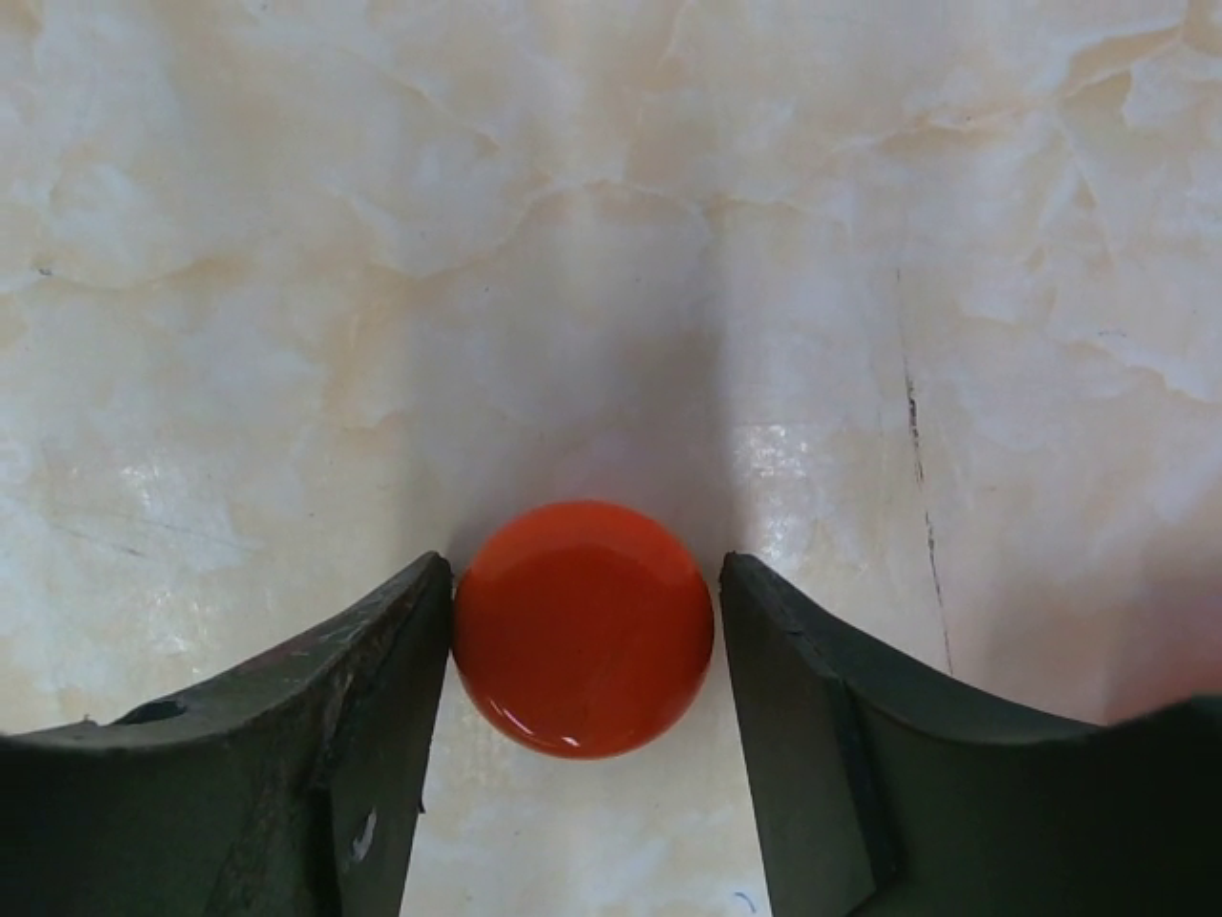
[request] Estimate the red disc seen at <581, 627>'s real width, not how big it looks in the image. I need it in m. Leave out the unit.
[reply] 0.046
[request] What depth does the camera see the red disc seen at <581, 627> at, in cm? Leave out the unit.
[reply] 13.1
